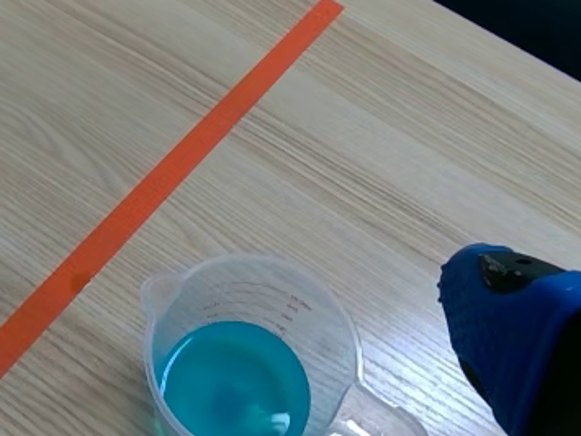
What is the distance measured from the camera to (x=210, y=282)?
0.944 feet

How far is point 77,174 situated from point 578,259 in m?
0.337

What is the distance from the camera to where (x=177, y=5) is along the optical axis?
0.494 metres

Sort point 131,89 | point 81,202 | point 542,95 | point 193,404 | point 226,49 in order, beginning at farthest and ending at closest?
1. point 542,95
2. point 226,49
3. point 131,89
4. point 81,202
5. point 193,404

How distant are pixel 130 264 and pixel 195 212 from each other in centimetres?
5.5

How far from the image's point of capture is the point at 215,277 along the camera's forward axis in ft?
0.944

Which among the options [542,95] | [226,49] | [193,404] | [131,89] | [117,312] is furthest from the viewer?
[542,95]

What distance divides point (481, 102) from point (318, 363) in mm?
286

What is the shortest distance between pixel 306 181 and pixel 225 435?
185mm

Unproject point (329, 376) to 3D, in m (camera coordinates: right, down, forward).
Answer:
(0.018, 0.075, 0.304)

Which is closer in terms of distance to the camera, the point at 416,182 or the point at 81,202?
the point at 81,202

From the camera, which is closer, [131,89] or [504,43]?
[131,89]

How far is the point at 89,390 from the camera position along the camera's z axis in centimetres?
32.6

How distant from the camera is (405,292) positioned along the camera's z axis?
402 mm

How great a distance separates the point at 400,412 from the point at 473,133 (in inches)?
9.11

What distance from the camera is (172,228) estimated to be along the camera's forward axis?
38.9 cm

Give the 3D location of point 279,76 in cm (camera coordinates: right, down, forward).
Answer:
(-0.9, -10.3, 47.7)

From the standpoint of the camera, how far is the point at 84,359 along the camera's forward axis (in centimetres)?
33.4

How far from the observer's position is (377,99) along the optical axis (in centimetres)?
48.6

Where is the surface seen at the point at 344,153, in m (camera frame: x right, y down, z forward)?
(0.036, -0.044, 0.451)

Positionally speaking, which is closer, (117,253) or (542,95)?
(117,253)

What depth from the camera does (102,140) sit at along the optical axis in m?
0.412

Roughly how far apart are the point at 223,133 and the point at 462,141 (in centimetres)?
17.7
